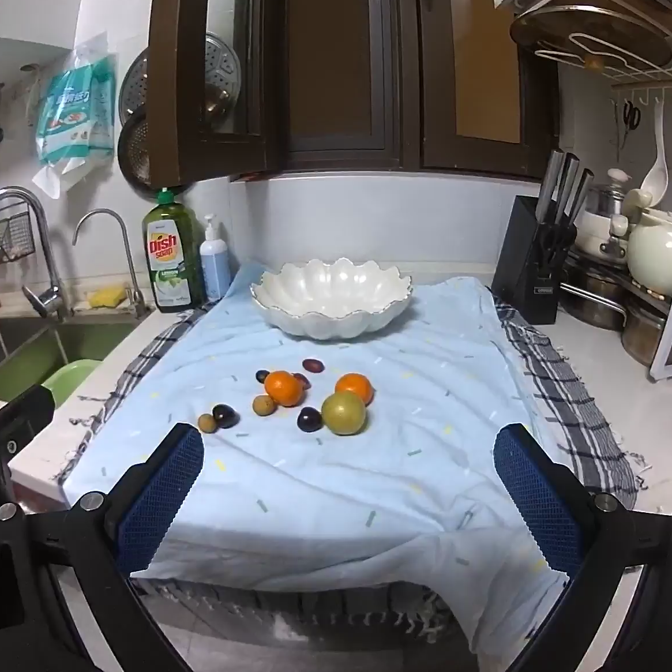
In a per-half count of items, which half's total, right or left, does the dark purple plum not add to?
right
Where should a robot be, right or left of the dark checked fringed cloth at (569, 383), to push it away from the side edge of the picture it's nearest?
right
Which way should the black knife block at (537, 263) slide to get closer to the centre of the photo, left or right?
left
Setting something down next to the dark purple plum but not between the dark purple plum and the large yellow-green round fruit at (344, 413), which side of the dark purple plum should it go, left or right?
left
